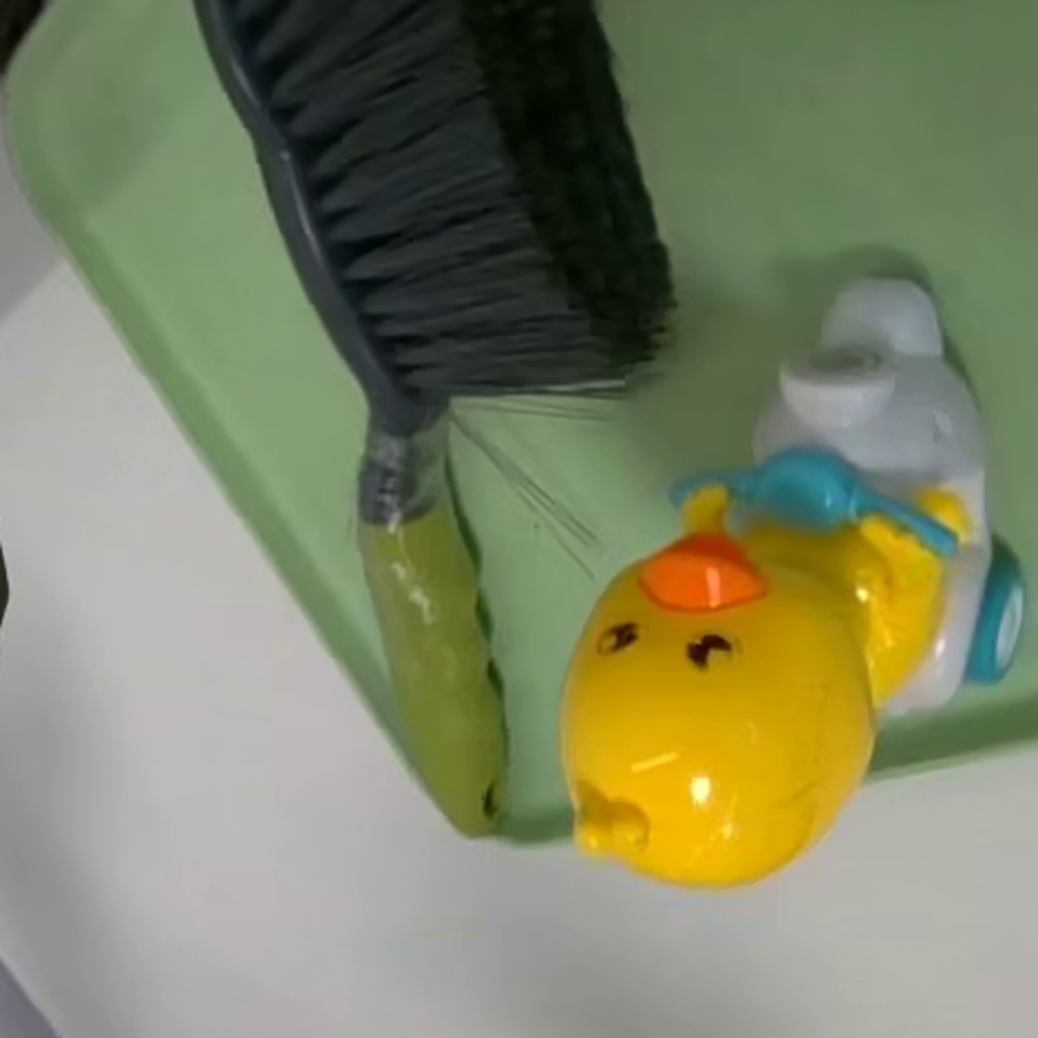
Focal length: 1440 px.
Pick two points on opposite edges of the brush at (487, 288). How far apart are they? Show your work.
Real size ≈ 7.5 cm
Endpoints: (328, 333), (660, 240)
Apparent size = √((660 - 328)² + (333 - 240)²) = 345 px
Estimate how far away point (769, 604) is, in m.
0.23
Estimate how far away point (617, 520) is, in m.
0.36
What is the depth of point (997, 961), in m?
0.36
